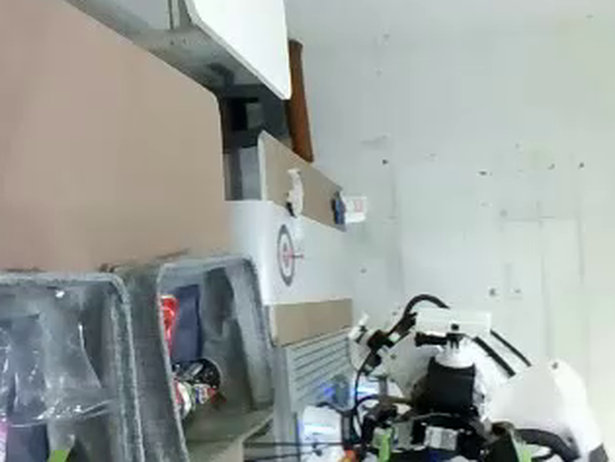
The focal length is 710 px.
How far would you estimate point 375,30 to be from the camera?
3.575m

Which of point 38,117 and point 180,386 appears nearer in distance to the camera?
point 38,117

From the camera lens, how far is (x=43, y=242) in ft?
2.018

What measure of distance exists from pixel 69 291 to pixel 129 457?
15.7cm

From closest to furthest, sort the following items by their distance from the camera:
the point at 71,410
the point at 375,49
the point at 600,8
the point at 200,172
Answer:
the point at 71,410, the point at 200,172, the point at 600,8, the point at 375,49

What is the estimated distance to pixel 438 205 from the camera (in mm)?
3559

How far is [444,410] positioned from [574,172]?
9.899 ft

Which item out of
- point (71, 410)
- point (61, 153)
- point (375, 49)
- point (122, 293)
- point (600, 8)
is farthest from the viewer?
point (375, 49)

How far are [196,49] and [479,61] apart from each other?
8.582ft

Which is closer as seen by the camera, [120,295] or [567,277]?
[120,295]

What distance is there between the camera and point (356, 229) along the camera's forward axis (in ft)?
11.400

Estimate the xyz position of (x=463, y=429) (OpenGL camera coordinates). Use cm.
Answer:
(15.7, -19.5, -67.3)

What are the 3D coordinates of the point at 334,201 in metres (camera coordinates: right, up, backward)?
(0.112, 0.119, -2.879)

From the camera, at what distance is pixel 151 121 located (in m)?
0.863

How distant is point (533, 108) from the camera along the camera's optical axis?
11.474ft

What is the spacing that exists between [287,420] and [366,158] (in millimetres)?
2006

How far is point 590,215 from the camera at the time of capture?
3.377m

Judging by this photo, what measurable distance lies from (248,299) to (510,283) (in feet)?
8.928

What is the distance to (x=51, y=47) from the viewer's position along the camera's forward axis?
648 millimetres

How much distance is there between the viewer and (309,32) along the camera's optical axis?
3.554 metres

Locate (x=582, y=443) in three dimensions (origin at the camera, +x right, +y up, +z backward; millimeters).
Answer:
(329, -245, -769)

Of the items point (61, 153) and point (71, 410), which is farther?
point (61, 153)

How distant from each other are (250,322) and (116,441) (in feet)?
1.199
